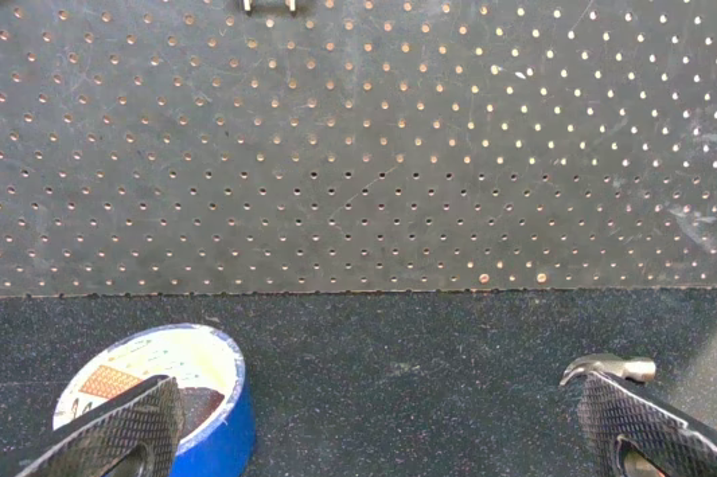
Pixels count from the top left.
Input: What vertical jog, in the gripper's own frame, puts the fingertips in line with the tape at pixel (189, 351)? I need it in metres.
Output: down 0.106
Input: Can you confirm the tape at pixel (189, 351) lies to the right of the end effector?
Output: No.
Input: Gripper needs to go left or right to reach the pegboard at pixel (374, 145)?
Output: left
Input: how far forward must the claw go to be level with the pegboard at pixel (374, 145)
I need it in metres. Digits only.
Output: 0.243
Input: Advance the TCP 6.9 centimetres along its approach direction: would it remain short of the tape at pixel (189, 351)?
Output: Yes.
